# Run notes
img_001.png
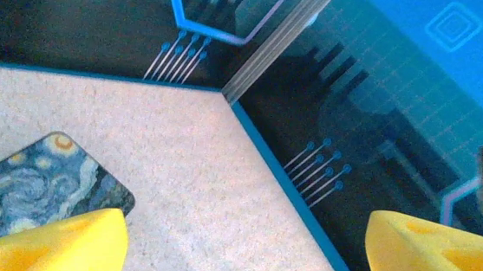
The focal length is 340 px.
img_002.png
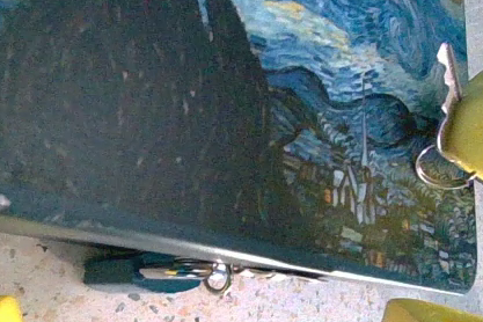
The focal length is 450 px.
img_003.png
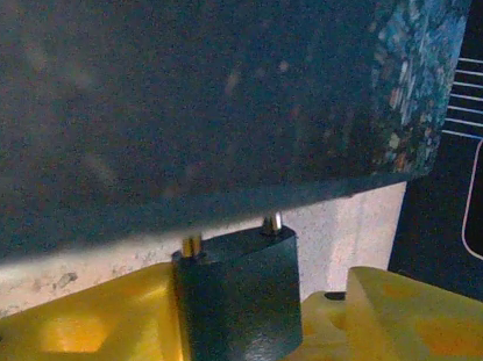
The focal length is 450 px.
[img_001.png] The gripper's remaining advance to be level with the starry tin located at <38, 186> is 19.1cm.
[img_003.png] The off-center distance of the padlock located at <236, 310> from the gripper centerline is 0.6cm to the left.
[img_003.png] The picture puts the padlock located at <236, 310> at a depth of 8.2cm.
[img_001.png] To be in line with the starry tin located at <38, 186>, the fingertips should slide 20.9cm to the left.
